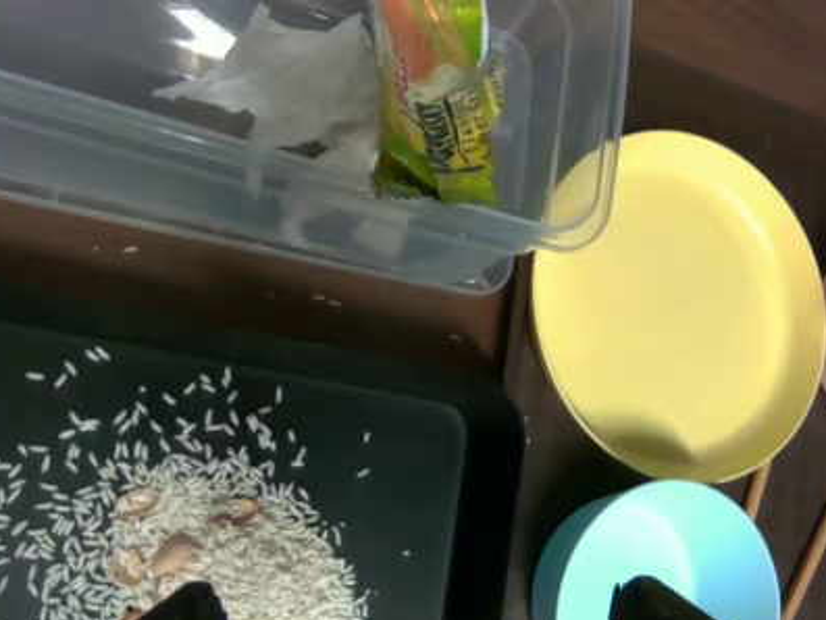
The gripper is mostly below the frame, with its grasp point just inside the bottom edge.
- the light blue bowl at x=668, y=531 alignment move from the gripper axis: right 13 cm; down 14 cm
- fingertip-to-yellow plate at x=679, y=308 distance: 32 cm
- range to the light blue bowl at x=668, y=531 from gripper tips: 27 cm
